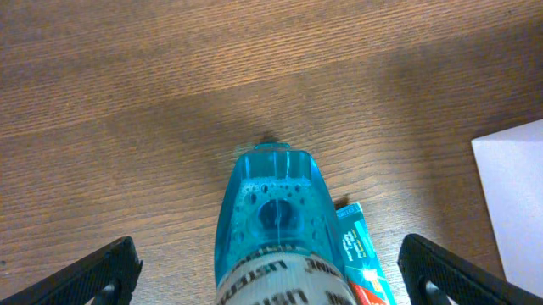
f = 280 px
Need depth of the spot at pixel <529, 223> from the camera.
From the viewpoint of this photo, the spot at pixel <529, 223> is 0.178 meters away.
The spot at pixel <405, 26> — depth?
Relative to the camera, the spot at pixel <405, 26> sits at a depth of 0.203 meters.
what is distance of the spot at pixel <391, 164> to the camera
The distance between the lens and the spot at pixel <391, 164> is 0.209 meters.
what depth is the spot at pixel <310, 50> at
The distance between the camera and the spot at pixel <310, 50> comes out to 0.204 meters.
